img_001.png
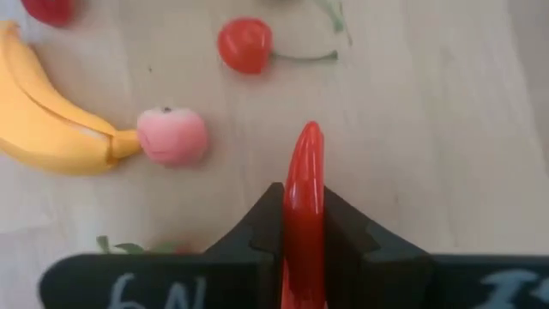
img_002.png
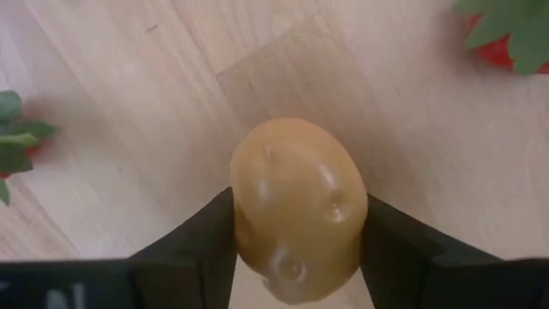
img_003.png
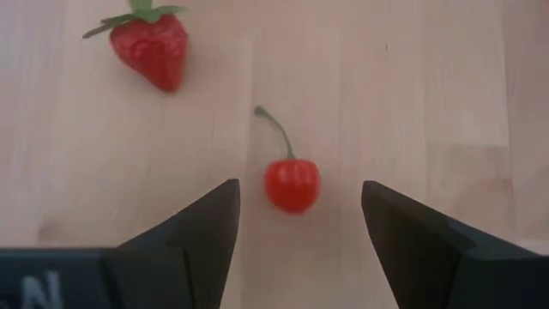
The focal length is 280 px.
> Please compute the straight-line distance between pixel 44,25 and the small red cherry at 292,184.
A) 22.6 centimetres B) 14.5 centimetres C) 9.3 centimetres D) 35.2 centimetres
B
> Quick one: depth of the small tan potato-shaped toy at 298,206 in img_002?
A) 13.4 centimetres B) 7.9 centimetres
B
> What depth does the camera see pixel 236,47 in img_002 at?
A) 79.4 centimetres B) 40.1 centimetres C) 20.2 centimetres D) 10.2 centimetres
D
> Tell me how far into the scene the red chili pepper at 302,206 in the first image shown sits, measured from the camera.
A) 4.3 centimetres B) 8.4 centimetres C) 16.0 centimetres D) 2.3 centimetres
B
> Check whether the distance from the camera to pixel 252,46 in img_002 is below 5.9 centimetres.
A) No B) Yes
A
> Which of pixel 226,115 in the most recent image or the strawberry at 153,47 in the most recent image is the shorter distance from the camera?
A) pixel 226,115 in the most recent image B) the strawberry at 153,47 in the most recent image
B
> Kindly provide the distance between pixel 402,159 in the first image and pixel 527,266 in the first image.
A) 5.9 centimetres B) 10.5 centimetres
B
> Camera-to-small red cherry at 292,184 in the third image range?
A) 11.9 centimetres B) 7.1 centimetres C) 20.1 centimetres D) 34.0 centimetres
A
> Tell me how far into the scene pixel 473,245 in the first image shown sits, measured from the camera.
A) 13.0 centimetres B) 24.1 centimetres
A
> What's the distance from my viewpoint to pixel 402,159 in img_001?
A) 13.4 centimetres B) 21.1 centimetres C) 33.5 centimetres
A
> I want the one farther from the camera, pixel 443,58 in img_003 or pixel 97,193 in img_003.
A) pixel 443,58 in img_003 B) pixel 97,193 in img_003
A
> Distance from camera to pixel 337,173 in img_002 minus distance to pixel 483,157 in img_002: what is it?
-2.4 centimetres.
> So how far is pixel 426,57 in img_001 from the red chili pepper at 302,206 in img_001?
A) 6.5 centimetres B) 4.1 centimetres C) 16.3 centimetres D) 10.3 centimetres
D
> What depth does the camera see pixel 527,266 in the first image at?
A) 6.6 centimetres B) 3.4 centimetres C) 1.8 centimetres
B
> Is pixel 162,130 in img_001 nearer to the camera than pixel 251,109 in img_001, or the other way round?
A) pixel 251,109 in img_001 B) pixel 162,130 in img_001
B
